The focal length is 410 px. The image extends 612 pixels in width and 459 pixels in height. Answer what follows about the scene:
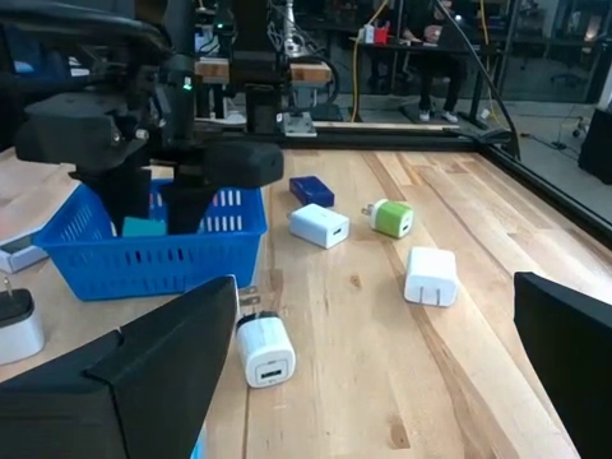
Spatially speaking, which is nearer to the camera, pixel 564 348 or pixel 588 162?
pixel 564 348

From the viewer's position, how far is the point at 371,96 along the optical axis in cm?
425.1

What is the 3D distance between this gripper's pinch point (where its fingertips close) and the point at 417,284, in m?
0.221

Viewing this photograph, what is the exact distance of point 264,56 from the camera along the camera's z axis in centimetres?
58.9

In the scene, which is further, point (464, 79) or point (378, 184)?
point (464, 79)

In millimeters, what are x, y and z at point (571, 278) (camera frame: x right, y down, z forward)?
(243, 45, 356)

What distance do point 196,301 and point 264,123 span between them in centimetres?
60.2

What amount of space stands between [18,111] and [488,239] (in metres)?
0.658

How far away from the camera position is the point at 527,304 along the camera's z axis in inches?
3.75

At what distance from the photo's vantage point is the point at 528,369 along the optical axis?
0.883ft

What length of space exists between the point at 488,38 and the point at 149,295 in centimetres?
490.8

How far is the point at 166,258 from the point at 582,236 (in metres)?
0.418

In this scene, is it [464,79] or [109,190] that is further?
[464,79]

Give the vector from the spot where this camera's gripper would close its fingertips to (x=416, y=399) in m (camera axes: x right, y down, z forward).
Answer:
(0.047, 0.087, 0.142)

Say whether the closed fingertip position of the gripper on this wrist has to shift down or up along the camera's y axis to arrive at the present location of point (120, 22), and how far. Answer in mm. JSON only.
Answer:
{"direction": "up", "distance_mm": 123}

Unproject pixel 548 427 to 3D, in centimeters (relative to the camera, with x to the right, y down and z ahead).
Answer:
(14.3, 11.7, 23.1)

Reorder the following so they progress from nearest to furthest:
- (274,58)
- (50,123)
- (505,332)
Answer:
(50,123) < (505,332) < (274,58)

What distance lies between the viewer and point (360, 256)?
1.266 ft

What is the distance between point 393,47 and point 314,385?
3.904 meters

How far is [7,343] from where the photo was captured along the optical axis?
26.5 cm

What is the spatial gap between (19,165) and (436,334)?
1.854ft

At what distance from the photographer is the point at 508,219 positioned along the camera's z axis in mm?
458

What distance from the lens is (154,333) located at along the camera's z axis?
0.076 meters

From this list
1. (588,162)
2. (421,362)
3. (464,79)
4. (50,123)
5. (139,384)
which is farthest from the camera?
(464,79)

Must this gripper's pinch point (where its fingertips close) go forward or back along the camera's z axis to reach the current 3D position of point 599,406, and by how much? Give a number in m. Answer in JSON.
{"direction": "back", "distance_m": 0.036}

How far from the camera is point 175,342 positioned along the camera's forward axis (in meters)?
0.078

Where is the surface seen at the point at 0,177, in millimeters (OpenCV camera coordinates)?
(-366, -62, 532)
